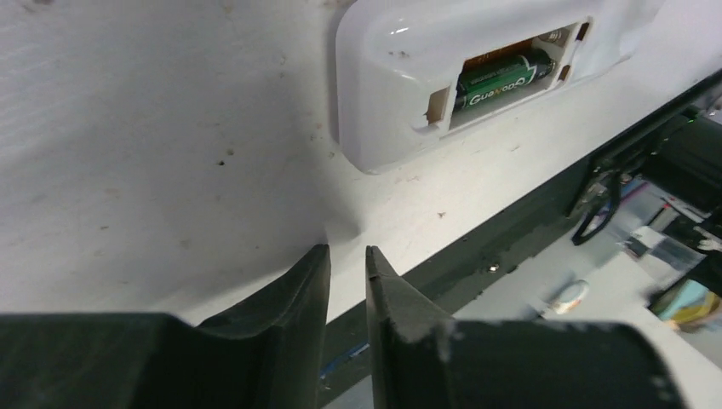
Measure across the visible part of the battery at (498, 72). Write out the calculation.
True span ≈ 1.0 cm
Endpoints: (494, 61), (506, 91)
Span in pixels = √((506 - 494)² + (91 - 61)²) = 32 px
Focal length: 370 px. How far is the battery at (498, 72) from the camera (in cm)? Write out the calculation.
Distance = focal length × true span / span in pixels = 370 × 1.0 / 32 = 11.6 cm
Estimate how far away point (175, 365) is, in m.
0.034
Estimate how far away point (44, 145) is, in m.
0.073
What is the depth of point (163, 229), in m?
0.102
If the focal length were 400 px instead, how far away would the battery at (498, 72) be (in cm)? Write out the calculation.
Distance = focal length × true span / span in pixels = 400 × 1.0 / 32 = 12.5 cm
